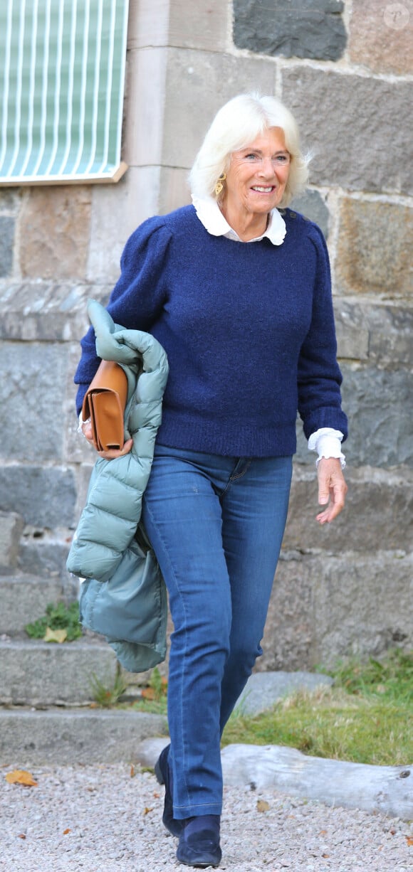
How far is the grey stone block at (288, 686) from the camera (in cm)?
912.5
